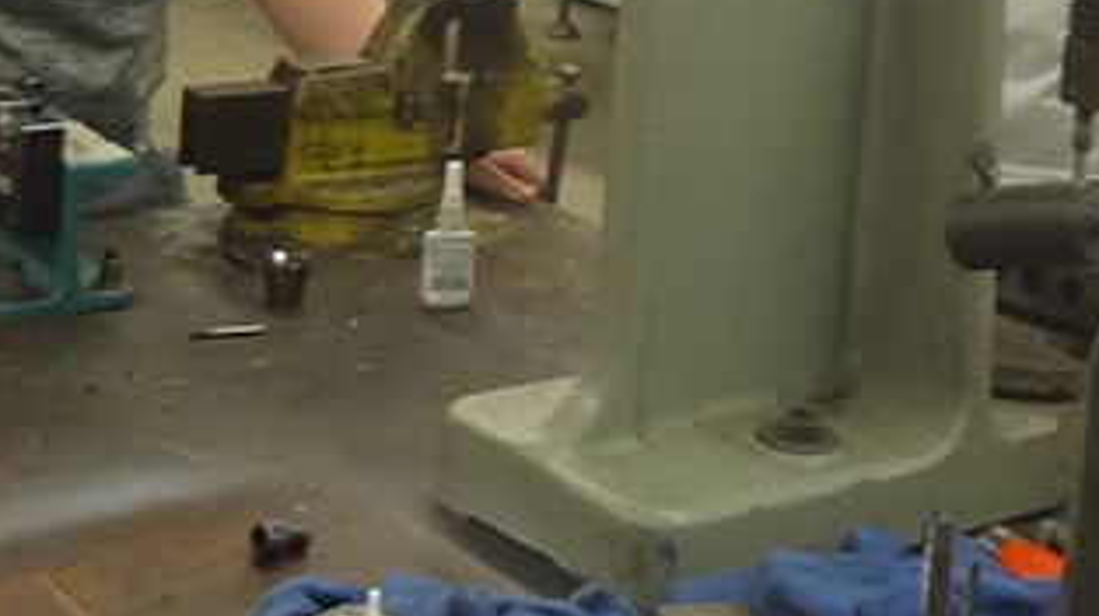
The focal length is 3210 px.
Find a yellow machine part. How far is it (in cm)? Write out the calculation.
Position in the image: (400, 117)
Edges: (232, 246), (523, 15)
Span in pixels = √((523 − 232)² + (246 − 15)²) = 372 px
Real span ≈ 25.4 cm
Distance from the camera = focal length × real span / span in pixels = 3210 × 25.4 / 372 = 219.2 cm
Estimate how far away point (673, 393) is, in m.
1.71
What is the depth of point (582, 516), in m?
1.64
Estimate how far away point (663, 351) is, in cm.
170.4
